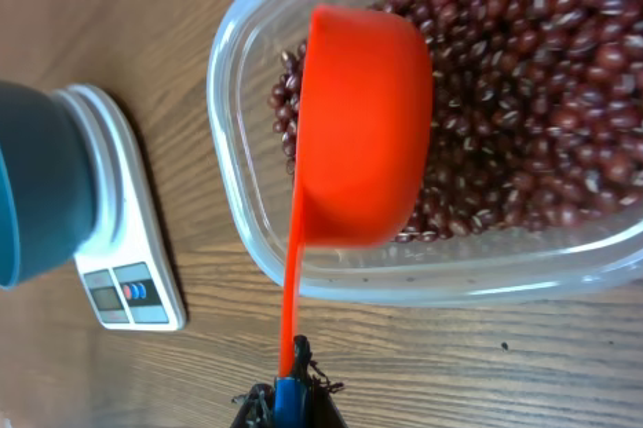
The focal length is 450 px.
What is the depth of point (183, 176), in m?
0.332
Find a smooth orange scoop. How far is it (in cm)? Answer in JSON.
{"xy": [353, 158], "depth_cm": 10.0}
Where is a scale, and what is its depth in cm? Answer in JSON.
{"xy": [127, 275], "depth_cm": 38.5}
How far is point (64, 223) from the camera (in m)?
0.326
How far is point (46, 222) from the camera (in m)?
0.312
